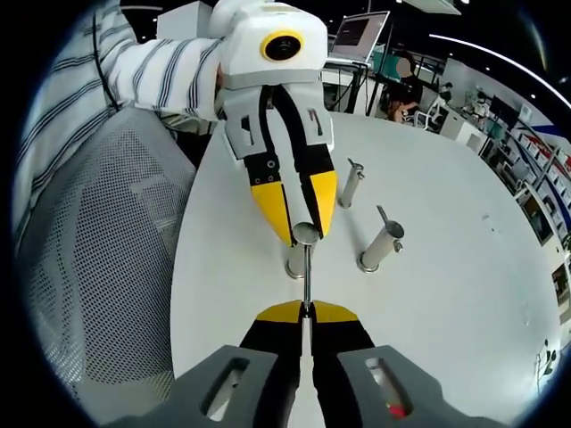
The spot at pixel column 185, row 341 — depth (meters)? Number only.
0.124
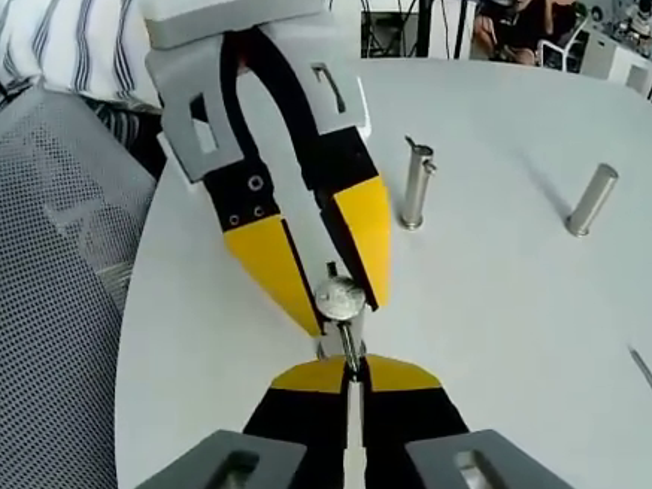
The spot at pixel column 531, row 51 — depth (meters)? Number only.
1.480
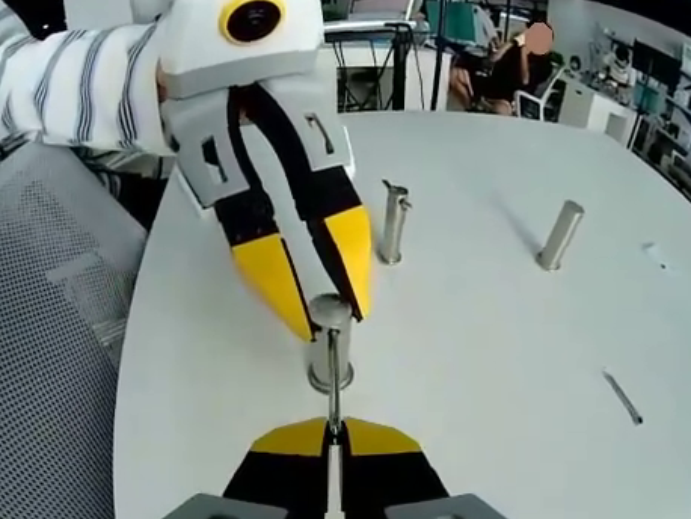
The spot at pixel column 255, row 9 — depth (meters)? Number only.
0.093
